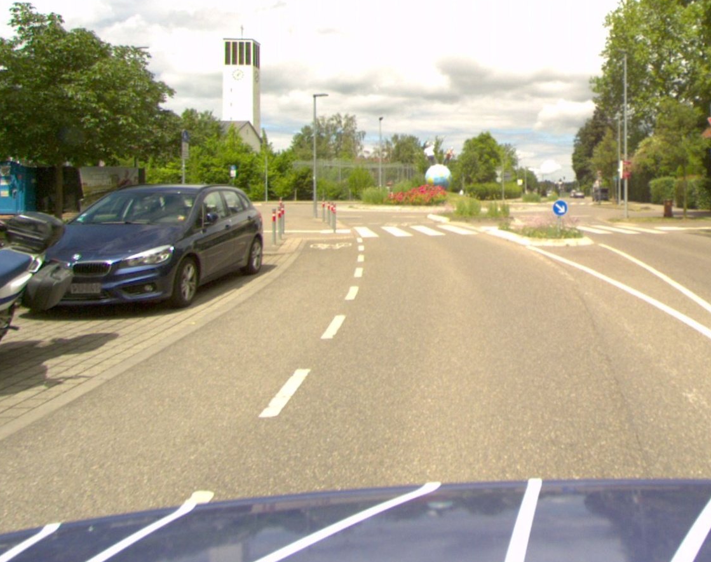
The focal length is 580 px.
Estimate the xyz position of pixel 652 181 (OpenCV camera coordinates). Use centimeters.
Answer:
(2706, -869, 4774)

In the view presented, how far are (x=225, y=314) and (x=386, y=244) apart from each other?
323 inches

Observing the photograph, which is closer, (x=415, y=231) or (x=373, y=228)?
(x=415, y=231)

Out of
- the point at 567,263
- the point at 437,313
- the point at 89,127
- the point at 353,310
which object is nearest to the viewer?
the point at 437,313

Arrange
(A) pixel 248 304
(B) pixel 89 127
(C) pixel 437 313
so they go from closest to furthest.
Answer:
(C) pixel 437 313 → (A) pixel 248 304 → (B) pixel 89 127

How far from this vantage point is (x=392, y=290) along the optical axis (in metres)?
9.51

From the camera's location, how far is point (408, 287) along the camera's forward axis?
967 cm

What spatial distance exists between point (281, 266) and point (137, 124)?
11.7m

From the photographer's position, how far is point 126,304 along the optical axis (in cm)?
794

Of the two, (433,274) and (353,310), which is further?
(433,274)

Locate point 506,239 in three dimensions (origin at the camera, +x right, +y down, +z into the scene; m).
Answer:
(4.22, -1.07, 15.75)

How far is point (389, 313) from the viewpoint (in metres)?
8.03

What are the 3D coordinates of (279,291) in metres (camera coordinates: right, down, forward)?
(-1.02, 0.13, 10.14)

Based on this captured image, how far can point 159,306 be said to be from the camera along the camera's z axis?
8.06m

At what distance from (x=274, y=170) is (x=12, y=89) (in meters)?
38.1

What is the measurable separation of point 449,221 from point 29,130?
525 inches

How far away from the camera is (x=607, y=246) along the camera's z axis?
1345 centimetres

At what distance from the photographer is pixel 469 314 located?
750 cm

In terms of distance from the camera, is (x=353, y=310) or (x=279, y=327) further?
(x=353, y=310)

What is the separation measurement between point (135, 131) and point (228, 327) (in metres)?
14.0

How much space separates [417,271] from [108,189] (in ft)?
68.6

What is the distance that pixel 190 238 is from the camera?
8.78 m

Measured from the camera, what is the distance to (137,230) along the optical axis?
402 inches
